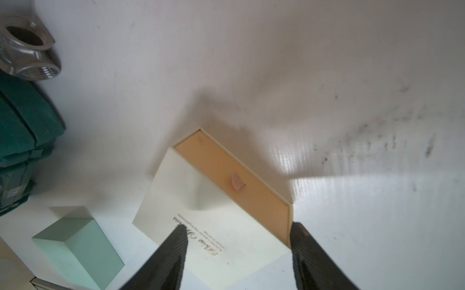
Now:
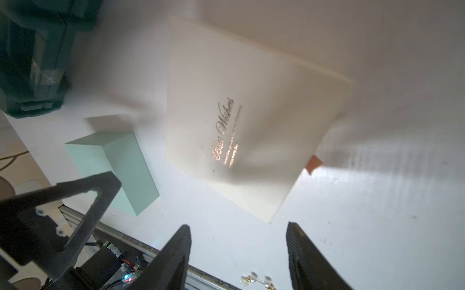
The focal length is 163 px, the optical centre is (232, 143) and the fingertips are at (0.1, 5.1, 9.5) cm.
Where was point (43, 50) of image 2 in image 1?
[8, 181]
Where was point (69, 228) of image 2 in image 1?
out of view
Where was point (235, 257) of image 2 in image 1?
out of view
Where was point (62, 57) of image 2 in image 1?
[25, 179]
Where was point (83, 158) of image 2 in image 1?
[50, 250]
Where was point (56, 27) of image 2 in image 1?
[18, 169]
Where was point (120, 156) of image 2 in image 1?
[83, 243]
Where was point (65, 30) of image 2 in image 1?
[26, 167]
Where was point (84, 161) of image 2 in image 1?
[51, 252]
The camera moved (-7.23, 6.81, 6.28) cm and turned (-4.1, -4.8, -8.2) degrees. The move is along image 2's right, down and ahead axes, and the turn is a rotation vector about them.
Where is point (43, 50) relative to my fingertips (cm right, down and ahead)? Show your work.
Match in image 1: (8, 181)
Lens distortion: small, but non-square pixels can throw off triangulation
Estimated depth ≈ 14.5 cm
Right of the camera ≈ -16.9 cm
Down from the camera ≈ -7.8 cm
From the fingertips = (right, down, depth) − fingertips = (-16.9, -7.8, 14.5) − (0.1, 5.1, 9.5) = (-17.0, -12.9, 5.0) cm
Between the fingers? no
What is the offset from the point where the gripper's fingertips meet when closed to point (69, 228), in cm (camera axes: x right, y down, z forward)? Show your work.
Match in image 1: out of view, so can't triangulate
Estimated depth ≈ 13.5 cm
Right of the camera ≈ -13.6 cm
Down from the camera ≈ 6.6 cm
From the fingertips = (right, down, depth) − fingertips = (-13.6, 6.6, 13.5) − (0.1, 5.1, 9.5) = (-13.7, 1.5, 4.0) cm
Between the fingers? no
